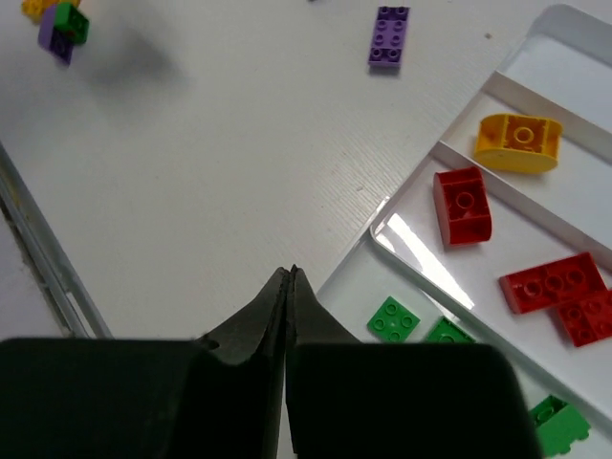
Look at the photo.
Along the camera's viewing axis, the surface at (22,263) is 41.7 cm out.
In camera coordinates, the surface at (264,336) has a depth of 8.2 cm.
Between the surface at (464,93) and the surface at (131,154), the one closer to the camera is the surface at (464,93).
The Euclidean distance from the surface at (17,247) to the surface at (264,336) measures 46.8 cm.
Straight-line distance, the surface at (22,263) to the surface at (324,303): 34.6 cm.
